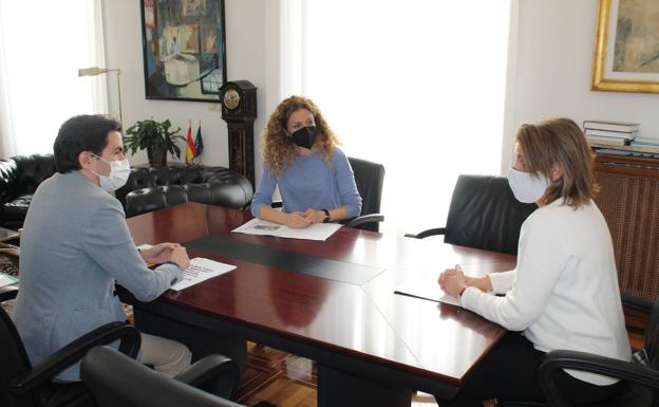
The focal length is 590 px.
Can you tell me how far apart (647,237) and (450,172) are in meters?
1.22

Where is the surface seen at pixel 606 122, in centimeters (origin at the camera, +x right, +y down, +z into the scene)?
(147, -43, 315)

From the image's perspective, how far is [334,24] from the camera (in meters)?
4.11

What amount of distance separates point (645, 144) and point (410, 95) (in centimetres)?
143

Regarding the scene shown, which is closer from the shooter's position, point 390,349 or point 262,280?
point 390,349

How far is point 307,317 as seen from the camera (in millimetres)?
1694

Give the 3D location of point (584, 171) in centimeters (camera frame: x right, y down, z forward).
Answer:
(70, -9, 163)

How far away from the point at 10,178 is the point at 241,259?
339 cm

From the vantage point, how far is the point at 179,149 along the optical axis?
5016 millimetres

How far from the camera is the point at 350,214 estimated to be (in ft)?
9.59

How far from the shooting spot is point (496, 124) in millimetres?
3641

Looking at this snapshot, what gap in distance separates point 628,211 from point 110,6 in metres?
4.57

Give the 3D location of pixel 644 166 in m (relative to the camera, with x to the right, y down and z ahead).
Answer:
(1.58, -0.19, 2.98)

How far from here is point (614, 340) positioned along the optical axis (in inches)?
62.7

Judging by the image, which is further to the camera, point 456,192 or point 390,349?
point 456,192

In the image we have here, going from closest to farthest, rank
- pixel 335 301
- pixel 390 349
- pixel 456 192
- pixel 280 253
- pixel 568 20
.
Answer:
pixel 390 349 → pixel 335 301 → pixel 280 253 → pixel 456 192 → pixel 568 20

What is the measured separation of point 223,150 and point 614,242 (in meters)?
3.08

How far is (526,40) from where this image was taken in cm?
347

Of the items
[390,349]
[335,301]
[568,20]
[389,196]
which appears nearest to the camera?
[390,349]

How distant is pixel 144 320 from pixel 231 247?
0.58m

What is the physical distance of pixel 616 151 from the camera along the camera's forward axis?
3066mm

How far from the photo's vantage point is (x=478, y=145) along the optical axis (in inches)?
147

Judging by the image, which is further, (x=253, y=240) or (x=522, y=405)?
(x=253, y=240)
